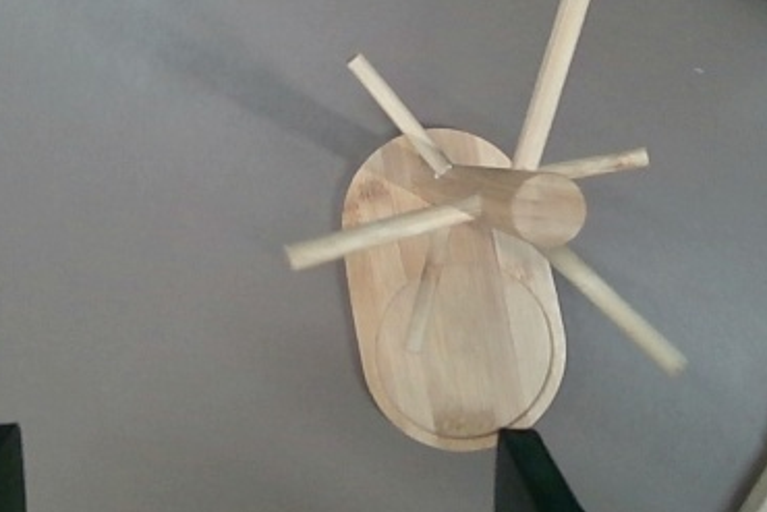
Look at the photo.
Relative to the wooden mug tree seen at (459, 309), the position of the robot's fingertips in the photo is lower.
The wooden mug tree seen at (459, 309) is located 16 inches from the end effector's fingertips.
